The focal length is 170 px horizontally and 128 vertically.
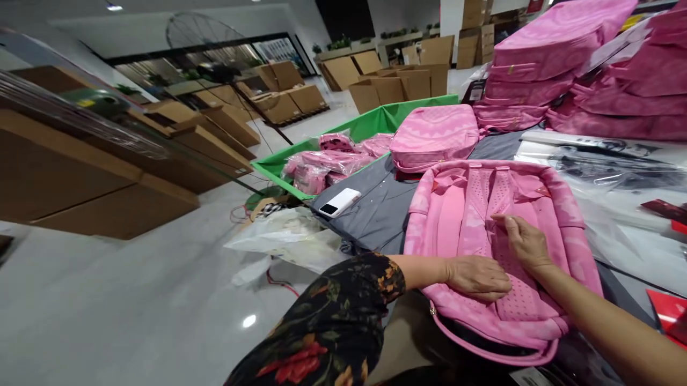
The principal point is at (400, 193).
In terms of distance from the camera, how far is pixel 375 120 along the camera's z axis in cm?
212.7

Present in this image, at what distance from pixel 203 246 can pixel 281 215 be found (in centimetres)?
179.4

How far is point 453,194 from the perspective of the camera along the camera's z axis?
47.1 centimetres

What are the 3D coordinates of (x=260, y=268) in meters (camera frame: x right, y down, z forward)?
(-1.030, 0.735, 1.245)

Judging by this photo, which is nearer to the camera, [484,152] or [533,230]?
[533,230]

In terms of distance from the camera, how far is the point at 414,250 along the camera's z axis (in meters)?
0.375

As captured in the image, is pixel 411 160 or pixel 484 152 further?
pixel 484 152

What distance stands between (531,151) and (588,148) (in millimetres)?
161

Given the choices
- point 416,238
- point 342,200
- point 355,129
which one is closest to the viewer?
point 416,238

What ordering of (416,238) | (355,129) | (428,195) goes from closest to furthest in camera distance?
1. (416,238)
2. (428,195)
3. (355,129)

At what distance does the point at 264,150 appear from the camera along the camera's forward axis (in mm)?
3033

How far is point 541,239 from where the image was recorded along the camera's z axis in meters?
0.295

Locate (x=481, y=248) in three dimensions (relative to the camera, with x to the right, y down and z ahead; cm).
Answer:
(17.6, 15.6, 36.1)

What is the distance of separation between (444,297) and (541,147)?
0.769m

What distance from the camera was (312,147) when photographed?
5.681ft

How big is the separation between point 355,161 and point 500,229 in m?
0.996

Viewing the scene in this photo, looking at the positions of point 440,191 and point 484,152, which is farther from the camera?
point 484,152

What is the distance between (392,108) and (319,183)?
1.621 m

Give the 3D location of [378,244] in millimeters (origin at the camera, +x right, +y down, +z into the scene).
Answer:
(-58, 182, 461)

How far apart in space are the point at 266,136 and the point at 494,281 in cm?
510.4

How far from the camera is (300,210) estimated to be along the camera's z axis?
2.845 ft

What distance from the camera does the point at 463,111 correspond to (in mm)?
728

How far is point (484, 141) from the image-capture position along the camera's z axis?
2.471ft
